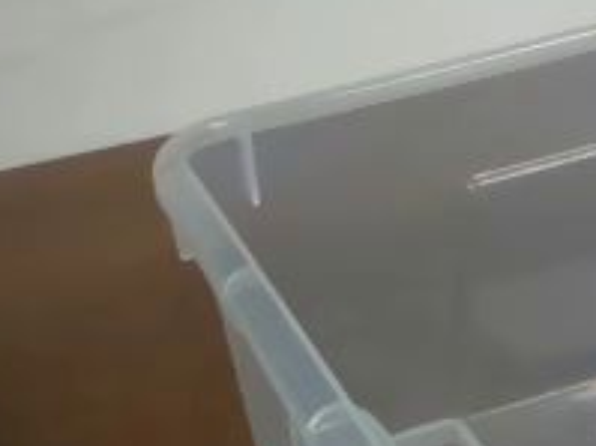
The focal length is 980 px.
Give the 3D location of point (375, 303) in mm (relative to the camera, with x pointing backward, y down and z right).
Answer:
(-317, 26, 24)

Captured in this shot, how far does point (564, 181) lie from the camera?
322 millimetres

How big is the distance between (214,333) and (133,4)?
0.815 feet

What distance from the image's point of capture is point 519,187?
317mm

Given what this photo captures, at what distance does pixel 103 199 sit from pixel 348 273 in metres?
0.277

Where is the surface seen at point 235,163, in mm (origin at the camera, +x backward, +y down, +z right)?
(-275, -17, -19)

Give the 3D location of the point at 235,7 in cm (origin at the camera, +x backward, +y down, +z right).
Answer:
(-60.3, -13.2, -4.1)

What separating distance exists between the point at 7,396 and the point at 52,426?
3.1 cm

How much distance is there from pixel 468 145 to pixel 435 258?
38mm

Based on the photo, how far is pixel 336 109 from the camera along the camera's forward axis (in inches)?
11.13

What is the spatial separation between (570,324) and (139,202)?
0.269 m

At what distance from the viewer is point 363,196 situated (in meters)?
0.297

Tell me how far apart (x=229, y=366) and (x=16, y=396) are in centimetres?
9.1

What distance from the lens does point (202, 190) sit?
0.246 m

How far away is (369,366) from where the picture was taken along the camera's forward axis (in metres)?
0.330

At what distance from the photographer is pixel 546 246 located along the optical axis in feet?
1.089

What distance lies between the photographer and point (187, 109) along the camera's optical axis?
623 mm

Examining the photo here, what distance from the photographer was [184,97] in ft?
2.032
